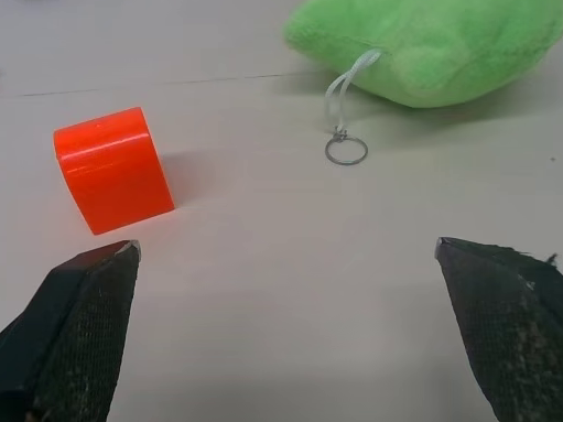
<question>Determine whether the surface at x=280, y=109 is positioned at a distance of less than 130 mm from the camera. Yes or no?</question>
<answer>no</answer>
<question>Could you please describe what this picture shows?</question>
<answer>Two dark gripper fingers reach over a pale surface holding a bright orange-red block and a fuzzy green plush item with a metal ring on a white cord.</answer>
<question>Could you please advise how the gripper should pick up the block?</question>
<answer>Grip opposite sides firmly and evenly.</answer>
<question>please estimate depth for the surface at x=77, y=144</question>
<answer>149 mm</answer>
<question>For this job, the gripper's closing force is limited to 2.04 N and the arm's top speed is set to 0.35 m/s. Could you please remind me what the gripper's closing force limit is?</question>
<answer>The gripper's closing force is limited to 2.04 N.</answer>
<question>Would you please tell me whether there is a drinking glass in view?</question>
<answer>No, there isn't.</answer>
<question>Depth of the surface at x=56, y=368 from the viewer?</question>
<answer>60 mm</answer>
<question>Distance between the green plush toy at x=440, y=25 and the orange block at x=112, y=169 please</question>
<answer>130 mm</answer>
